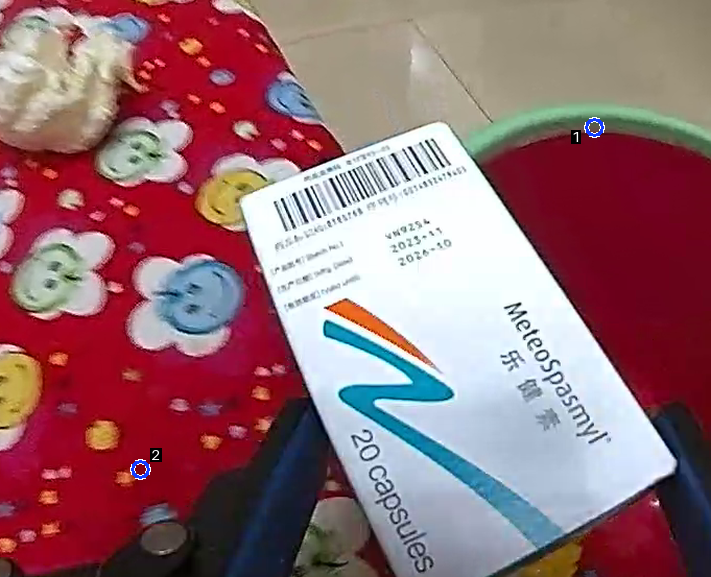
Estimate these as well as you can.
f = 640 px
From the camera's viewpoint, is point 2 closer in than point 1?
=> Yep
